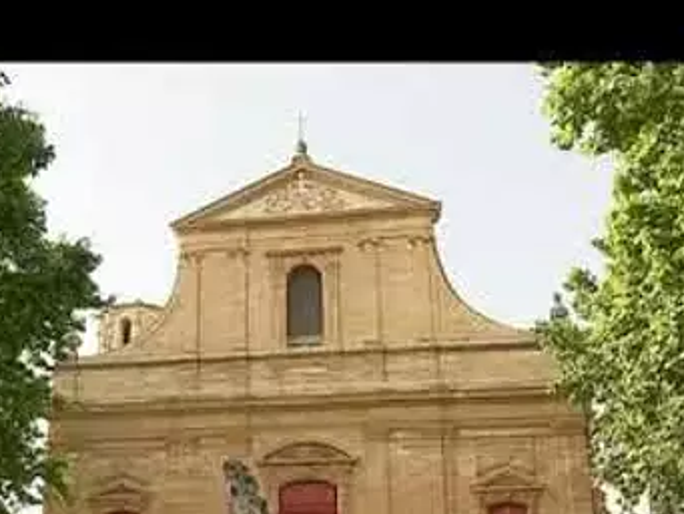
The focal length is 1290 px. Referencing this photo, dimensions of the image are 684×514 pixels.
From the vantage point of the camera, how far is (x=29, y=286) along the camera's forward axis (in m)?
21.6

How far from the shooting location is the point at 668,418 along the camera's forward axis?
974 inches

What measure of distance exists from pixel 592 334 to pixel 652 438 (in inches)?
105

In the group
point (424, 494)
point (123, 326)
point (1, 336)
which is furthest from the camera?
point (123, 326)

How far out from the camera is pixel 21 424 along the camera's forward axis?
1024 inches

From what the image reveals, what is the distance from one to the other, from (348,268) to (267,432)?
215 inches

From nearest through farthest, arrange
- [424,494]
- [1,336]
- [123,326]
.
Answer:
[1,336] → [424,494] → [123,326]

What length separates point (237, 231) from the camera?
39.0 meters

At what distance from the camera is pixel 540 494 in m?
35.6

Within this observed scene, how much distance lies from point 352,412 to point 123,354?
718 centimetres

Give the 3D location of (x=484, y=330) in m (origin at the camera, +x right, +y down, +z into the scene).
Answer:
(4.10, 2.12, 37.59)

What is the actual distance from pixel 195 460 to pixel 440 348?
7715mm

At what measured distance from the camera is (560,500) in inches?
1400

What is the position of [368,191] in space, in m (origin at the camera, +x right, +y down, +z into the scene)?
(0.77, -1.96, 38.92)

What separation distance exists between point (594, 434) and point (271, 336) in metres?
9.60

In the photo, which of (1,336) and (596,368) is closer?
(1,336)

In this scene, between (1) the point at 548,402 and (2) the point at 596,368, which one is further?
(1) the point at 548,402

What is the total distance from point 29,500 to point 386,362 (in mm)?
10961

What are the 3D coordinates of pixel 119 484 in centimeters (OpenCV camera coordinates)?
(-640, 656, 3659)

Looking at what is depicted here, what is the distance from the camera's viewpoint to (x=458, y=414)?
36376mm

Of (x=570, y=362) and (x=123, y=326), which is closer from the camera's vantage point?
(x=570, y=362)

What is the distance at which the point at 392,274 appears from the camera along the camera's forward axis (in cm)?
3816

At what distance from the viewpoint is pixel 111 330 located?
49041 millimetres
